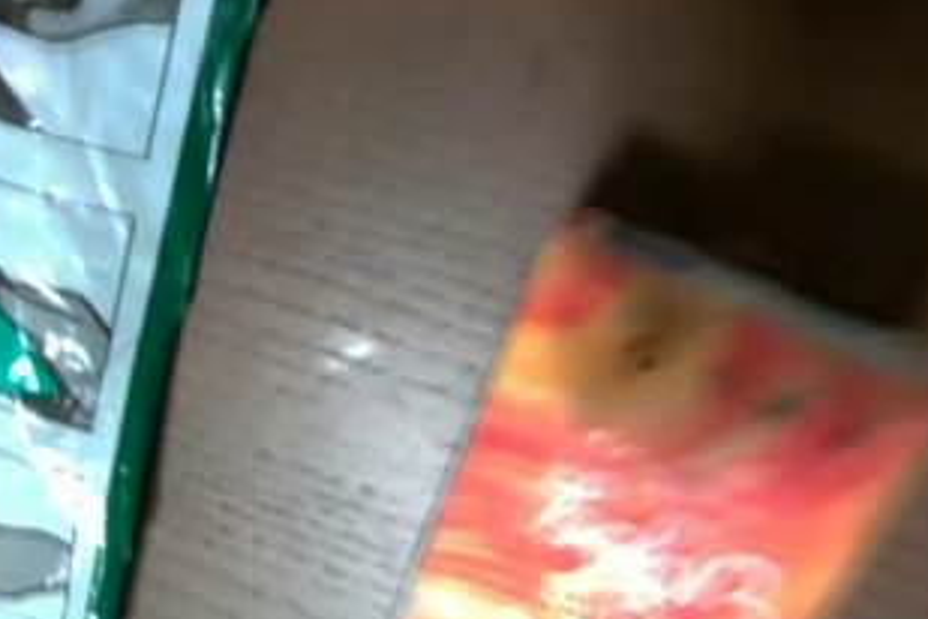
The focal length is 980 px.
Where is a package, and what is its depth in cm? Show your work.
Location: (707, 431)
Endpoints: (474, 429), (837, 603)
Size in the image = √((837 − 474)² + (603 − 429)²) = 403 px
Real size ≈ 5.1 cm
Depth = focal length × real size / size in the image = 980 × 5.1 / 403 = 12.4 cm
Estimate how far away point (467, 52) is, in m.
0.14
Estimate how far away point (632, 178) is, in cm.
13.9
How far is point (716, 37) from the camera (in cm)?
13.0
